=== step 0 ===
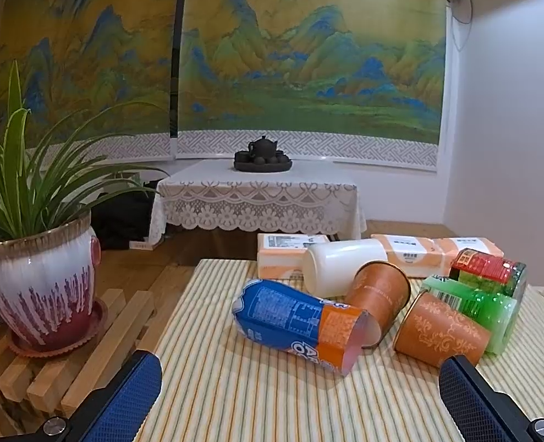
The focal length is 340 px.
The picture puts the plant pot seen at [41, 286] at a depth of 279 millimetres.
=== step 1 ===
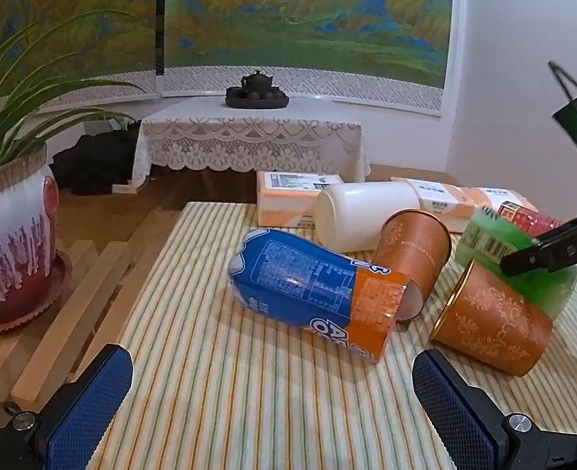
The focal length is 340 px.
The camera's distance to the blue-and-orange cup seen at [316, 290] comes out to 219 millimetres.
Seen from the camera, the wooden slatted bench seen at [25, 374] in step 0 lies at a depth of 286 millimetres.
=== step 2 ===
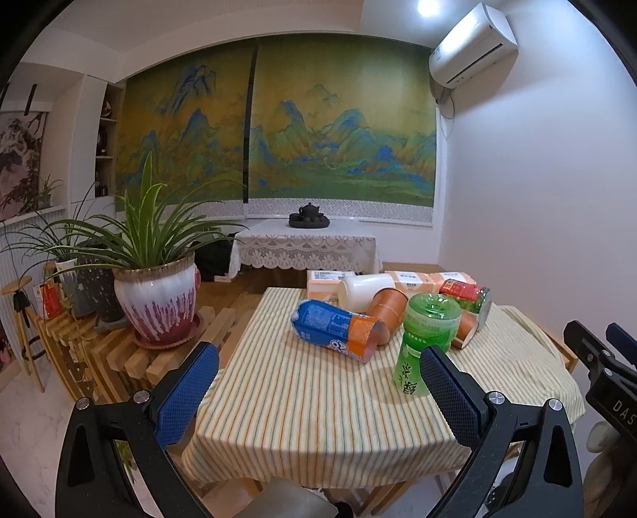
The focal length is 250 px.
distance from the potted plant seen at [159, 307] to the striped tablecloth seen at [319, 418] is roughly 275 millimetres
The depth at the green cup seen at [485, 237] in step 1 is 270 millimetres.
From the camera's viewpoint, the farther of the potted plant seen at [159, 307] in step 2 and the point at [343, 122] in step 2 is the point at [343, 122] in step 2.
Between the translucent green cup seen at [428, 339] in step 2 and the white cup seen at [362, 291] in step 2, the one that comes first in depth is the translucent green cup.
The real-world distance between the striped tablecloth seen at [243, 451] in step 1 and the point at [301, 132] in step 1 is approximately 960 millimetres.
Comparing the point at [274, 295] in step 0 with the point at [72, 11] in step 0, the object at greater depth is the point at [72, 11] in step 0.
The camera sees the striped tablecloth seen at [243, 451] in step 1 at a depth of 163 millimetres.
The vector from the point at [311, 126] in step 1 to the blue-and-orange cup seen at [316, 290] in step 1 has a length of 871 millimetres.
